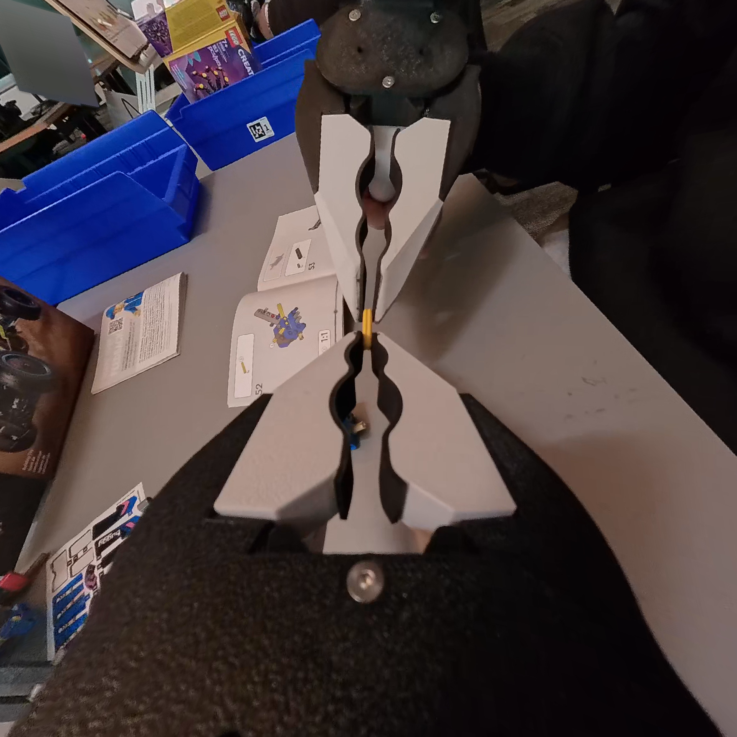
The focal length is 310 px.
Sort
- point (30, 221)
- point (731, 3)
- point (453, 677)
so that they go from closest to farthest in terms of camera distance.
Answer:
point (453, 677), point (731, 3), point (30, 221)

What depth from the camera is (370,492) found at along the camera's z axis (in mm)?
187

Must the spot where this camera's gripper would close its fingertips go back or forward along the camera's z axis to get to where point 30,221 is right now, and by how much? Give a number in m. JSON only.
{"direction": "forward", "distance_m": 0.204}

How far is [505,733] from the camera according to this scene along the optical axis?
3.7 centimetres

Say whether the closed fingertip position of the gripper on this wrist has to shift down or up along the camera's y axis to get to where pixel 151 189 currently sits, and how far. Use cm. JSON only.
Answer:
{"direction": "up", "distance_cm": 28.8}

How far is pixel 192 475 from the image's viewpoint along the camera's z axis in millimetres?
71

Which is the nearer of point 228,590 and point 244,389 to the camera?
point 228,590

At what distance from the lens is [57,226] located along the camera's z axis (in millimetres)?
368

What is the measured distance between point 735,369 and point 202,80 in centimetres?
78.3

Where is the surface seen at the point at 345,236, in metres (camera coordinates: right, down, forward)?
(-0.011, -0.062, 0.146)

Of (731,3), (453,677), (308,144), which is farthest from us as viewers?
(731,3)

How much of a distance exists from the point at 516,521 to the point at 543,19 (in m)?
0.33

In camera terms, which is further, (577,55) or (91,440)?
(91,440)

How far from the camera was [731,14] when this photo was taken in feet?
0.61

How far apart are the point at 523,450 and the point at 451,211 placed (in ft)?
0.92

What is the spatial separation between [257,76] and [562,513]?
2.294 ft

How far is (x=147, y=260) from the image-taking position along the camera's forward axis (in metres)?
0.44

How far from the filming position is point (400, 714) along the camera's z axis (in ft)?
0.12

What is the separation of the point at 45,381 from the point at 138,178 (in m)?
0.39

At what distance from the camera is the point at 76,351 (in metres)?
0.34

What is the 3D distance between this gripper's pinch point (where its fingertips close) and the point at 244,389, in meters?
0.15

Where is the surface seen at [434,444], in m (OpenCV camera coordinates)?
(0.017, 0.020, 0.080)

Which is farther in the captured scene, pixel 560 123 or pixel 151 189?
pixel 151 189

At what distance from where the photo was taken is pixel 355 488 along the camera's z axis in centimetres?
19.1

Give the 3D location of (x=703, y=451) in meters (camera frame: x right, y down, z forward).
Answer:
(0.161, 0.040, 0.149)

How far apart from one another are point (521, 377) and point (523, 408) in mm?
21

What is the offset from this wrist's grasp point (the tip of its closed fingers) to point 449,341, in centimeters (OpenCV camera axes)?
(5.8, -0.5, 7.1)
